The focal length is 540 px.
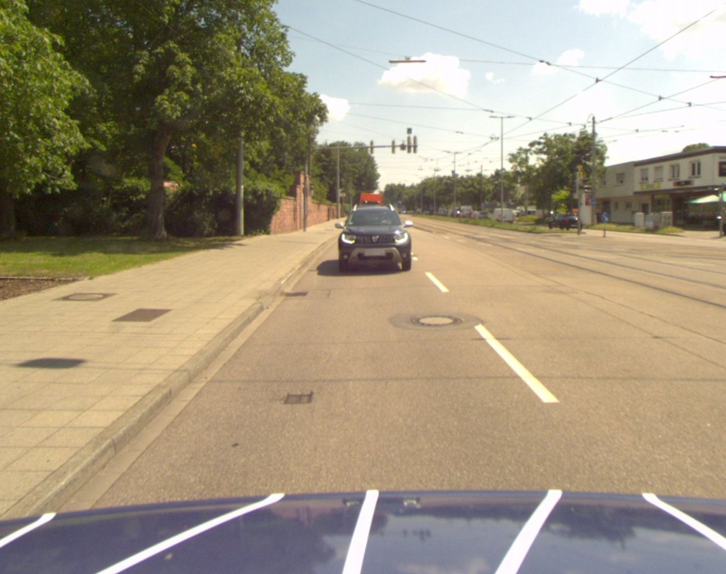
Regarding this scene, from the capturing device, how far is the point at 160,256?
644 inches

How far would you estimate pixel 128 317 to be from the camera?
26.4 ft

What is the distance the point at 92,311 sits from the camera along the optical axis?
8.46 meters

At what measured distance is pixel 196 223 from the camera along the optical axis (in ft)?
79.1

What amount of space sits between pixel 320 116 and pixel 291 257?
21.2 feet

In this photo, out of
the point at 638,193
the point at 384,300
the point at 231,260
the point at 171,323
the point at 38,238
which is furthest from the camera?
the point at 638,193

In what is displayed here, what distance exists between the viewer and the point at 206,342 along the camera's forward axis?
21.9 feet

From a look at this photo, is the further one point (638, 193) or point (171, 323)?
point (638, 193)

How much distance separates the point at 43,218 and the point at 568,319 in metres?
24.3

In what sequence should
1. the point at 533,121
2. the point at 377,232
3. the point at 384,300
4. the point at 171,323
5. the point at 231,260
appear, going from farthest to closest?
the point at 533,121 → the point at 231,260 → the point at 377,232 → the point at 384,300 → the point at 171,323

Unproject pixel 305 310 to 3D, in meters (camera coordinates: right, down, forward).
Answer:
(-0.97, 0.36, 9.28)

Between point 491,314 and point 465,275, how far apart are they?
5.15 meters

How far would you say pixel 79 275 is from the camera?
1202 cm

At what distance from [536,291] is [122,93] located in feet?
50.5

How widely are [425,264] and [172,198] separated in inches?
588

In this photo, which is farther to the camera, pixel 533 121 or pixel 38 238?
pixel 38 238

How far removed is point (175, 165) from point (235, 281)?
56.0ft

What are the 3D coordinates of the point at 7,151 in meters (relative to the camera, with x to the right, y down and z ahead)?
(-6.02, -2.31, 9.03)

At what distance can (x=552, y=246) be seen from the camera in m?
23.7

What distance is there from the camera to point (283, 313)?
9.11 meters

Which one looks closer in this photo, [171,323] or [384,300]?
[171,323]

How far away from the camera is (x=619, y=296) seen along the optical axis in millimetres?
10487

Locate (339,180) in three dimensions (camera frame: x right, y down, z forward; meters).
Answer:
(-3.39, -15.02, 74.23)
